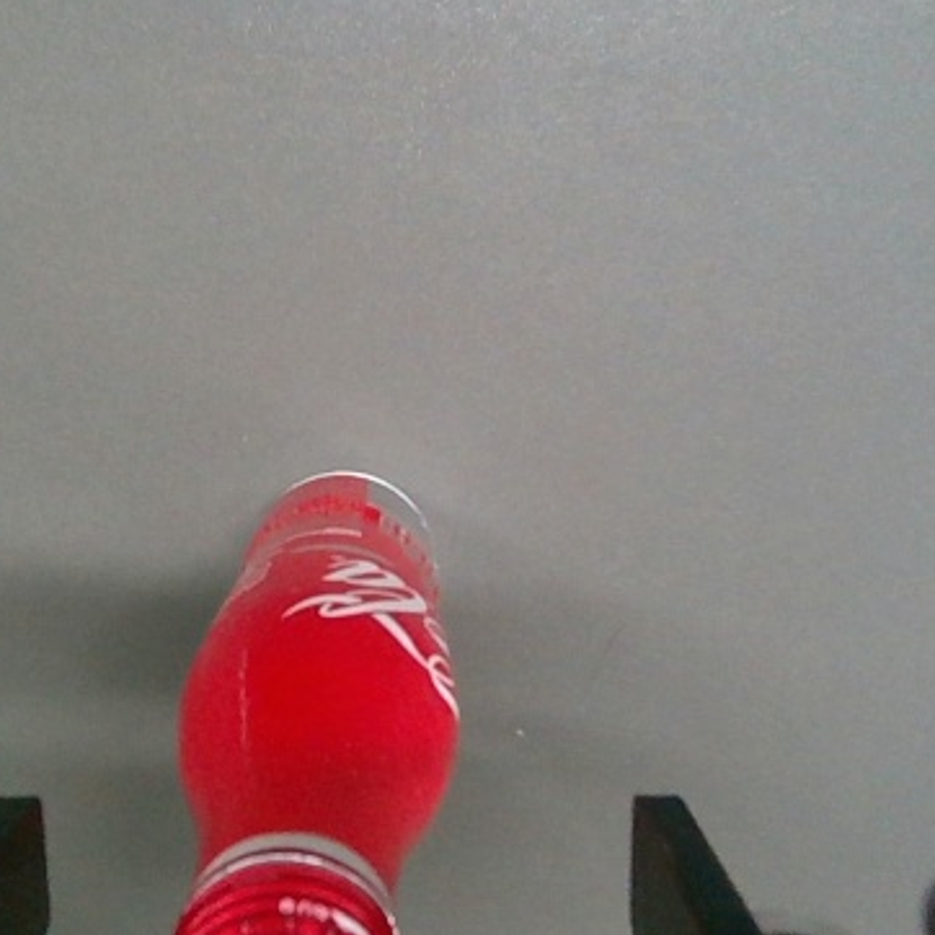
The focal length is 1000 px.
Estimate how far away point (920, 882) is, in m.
0.315
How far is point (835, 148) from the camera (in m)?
0.268
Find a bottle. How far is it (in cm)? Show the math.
Position in the image: (316, 703)
Endpoints: (183, 777), (443, 793)
Apparent size = √((443 − 183)² + (793 − 777)²) = 260 px
Actual size ≈ 4.2 cm
Depth = focal length × actual size ÷ apparent size = 1000 × 4.2 ÷ 260 = 16.2 cm
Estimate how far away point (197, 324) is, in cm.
27.3
